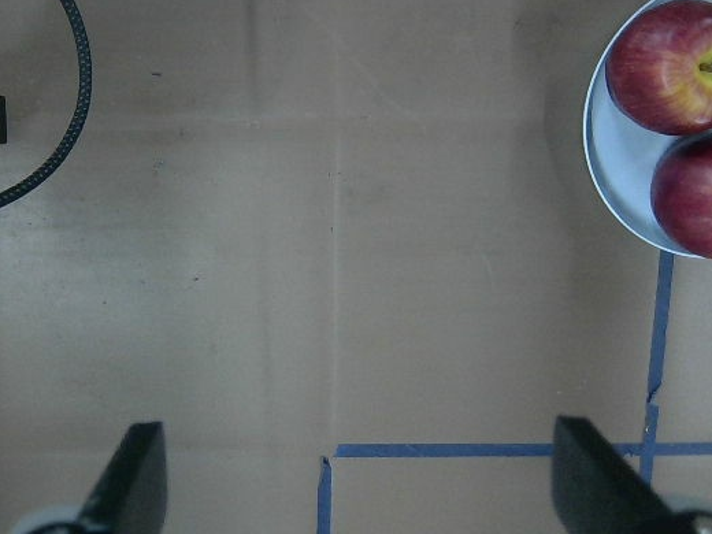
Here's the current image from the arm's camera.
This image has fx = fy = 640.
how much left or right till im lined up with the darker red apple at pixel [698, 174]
Estimate: 0.222m right.
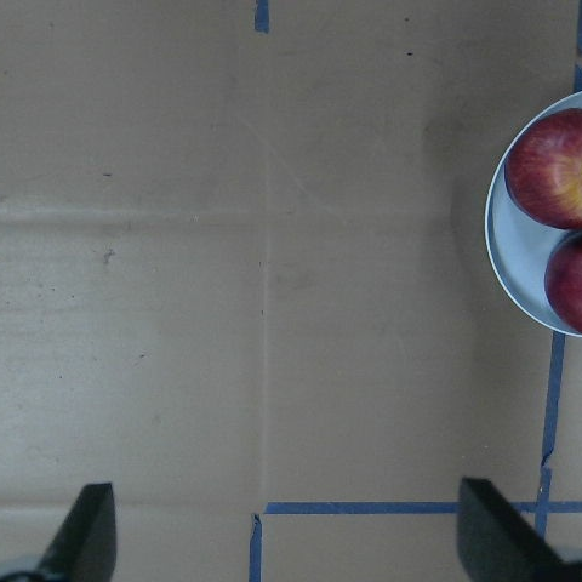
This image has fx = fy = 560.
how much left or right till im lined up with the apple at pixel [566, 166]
Estimate: 0.192m right.
